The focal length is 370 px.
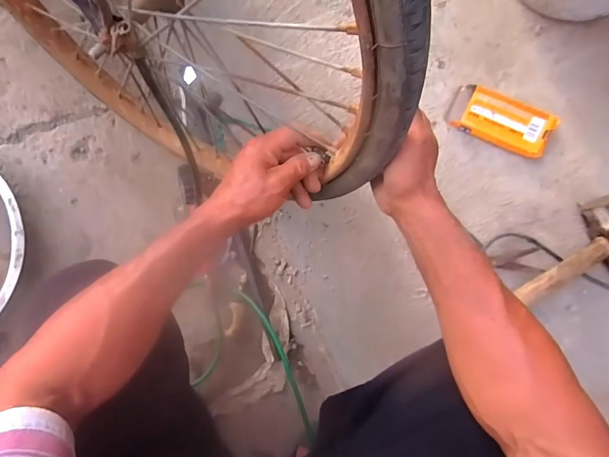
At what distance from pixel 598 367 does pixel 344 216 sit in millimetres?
529

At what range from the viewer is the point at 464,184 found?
0.692m

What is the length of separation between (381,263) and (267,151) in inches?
15.83

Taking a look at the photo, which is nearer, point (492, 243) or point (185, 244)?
point (185, 244)

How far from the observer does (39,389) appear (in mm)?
290

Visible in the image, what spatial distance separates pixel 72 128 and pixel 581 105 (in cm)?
94.9

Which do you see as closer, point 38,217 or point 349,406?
point 349,406

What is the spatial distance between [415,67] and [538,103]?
57.7 centimetres

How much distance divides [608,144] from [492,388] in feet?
1.945

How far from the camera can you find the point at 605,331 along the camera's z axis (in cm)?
69.9

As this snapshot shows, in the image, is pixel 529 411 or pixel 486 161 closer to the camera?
pixel 529 411

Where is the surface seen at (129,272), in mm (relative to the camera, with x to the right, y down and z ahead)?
(-169, 42, 348)

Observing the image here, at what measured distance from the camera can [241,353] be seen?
0.703 meters

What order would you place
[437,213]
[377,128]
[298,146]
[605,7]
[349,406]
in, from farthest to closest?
[605,7], [349,406], [298,146], [437,213], [377,128]

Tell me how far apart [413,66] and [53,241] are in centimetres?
71.0

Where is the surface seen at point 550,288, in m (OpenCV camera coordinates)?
(0.416, 0.101, 0.661)

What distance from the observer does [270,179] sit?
0.370 m

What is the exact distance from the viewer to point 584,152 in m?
0.700

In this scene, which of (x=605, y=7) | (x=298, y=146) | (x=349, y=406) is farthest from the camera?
(x=605, y=7)

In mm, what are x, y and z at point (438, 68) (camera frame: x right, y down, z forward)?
(242, -291, 695)

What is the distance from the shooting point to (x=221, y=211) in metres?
0.368

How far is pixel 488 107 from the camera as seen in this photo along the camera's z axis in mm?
682

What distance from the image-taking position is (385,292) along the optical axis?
715mm
